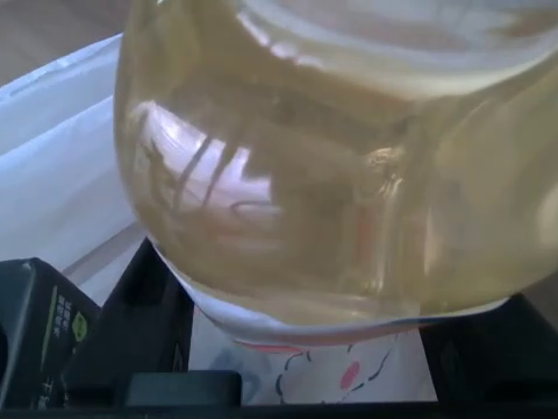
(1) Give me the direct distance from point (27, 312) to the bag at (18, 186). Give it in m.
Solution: I'd say 0.102 meters.
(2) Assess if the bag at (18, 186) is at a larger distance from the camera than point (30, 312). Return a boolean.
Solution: true
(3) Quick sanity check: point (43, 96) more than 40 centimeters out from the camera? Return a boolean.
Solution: false
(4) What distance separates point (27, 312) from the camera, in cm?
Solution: That's 9.1 centimeters.
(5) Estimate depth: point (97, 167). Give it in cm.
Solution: Somewhere near 18.4 centimeters.
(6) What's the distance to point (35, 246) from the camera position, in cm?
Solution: Point (35, 246) sits about 18.1 centimeters away.
